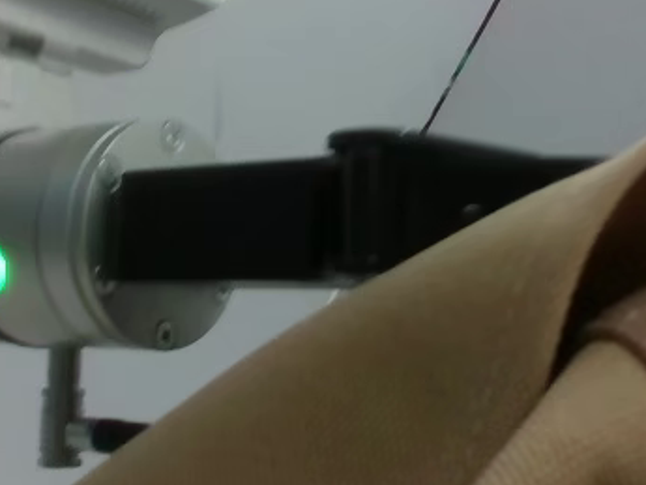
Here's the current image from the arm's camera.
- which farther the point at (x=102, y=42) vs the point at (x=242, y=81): The point at (x=242, y=81)
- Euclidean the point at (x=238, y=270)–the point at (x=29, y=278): 49 mm
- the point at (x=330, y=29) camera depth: 886 mm
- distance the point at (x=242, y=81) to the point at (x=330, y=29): 89 mm
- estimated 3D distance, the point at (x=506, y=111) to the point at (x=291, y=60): 178 mm
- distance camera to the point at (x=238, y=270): 187 mm
